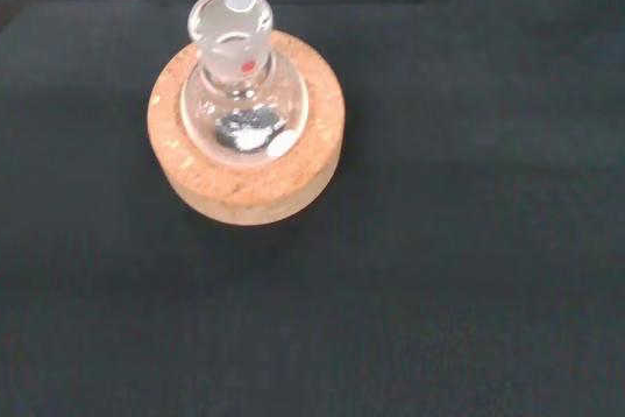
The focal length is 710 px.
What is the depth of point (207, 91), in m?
0.258
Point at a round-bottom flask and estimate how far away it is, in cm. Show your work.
Position in the image: (243, 97)
Edges: (190, 74), (305, 86)
Span in the image = sqrt((305 - 190)^2 + (86 - 74)^2) = 116 px
True span ≈ 4.5 cm
Depth = focal length * true span / span in the image = 710 * 4.5 / 116 = 27.5 cm
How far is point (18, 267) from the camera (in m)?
0.288
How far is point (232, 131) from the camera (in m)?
0.267
